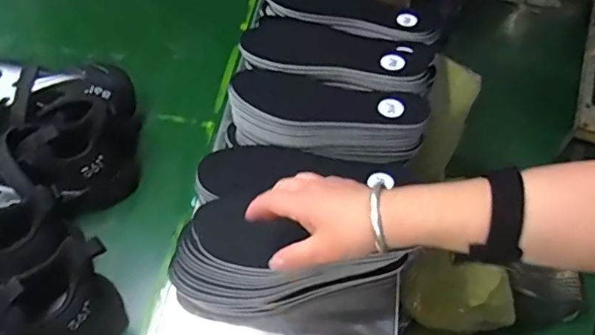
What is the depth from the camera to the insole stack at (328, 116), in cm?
60.0
